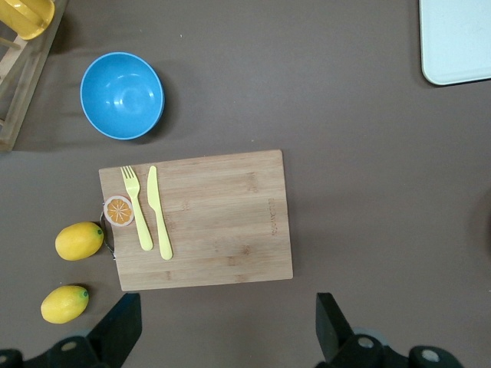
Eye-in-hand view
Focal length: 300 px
Tell me the sideways offset of the orange near column 118, row 208 relative to the end effector.
Left: 22.6 cm.
So how far away from us is the orange near column 118, row 208 in this picture?
53.9 cm.
